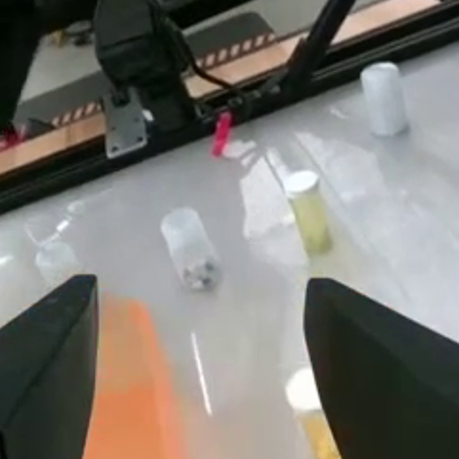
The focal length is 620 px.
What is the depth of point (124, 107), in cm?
76.0
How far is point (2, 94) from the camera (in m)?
0.395
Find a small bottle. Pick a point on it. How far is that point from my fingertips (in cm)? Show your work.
Where the fingertips would meet: pixel (205, 303), depth: about 11.0 cm
Small bottle: pixel (301, 185), depth: about 44.8 cm
Ahead = object depth - fingertip depth = 44.8 - 11.0 = 33.8 cm
Right of the fingertips: about 10.1 cm
Down from the fingertips: about -2.6 cm
Straight-line distance = sqrt(ahead^2 + right^2 + down^2) = sqrt(33.8^2 + 10.1^2 + (-2.6)^2) = 35.4 cm
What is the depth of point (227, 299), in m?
0.474
